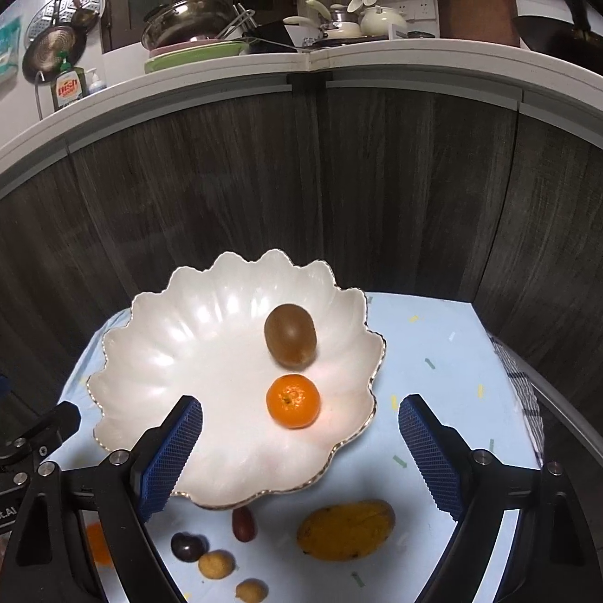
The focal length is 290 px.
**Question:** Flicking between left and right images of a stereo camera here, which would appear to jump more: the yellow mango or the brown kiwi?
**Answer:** the yellow mango

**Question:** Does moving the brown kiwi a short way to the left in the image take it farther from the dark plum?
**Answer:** no

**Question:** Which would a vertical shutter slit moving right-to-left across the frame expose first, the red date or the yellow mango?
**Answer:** the yellow mango

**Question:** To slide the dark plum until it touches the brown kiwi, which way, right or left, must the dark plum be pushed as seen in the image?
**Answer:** right

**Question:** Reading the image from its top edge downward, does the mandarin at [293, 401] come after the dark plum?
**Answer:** no

